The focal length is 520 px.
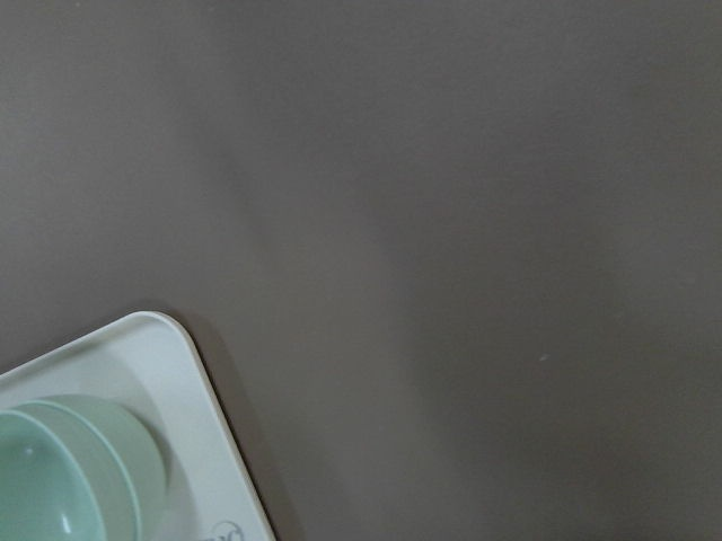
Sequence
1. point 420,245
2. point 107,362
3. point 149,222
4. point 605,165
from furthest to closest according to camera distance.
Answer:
point 107,362 > point 149,222 > point 420,245 > point 605,165

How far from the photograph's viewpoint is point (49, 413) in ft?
1.025

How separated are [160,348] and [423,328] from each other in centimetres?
18.5

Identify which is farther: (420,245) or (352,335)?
(352,335)

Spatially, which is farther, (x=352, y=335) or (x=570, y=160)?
(x=352, y=335)

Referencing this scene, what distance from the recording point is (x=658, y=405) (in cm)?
26.6

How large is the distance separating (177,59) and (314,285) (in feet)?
0.540

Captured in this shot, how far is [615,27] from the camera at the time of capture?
0.811 feet

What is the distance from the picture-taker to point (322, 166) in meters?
0.304

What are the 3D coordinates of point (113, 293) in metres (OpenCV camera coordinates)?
(-0.176, 0.017, 0.368)

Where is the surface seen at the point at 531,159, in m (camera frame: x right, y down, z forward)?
(0.087, -0.056, 0.267)

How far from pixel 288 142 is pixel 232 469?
22.1 cm

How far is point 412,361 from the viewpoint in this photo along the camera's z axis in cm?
30.4

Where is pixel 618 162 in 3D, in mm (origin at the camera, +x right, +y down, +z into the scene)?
(125, -52, 255)

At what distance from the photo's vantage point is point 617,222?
0.851 ft

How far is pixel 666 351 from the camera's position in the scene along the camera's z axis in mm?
261

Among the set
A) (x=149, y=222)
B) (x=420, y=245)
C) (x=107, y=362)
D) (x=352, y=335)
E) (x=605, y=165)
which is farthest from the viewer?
(x=107, y=362)

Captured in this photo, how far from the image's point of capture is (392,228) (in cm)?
29.6

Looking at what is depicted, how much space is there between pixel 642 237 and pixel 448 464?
0.542 feet

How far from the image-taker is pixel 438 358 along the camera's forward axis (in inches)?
11.78

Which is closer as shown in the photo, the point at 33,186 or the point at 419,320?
the point at 419,320

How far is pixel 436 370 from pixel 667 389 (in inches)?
4.64

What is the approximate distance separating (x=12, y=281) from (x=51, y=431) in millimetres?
157
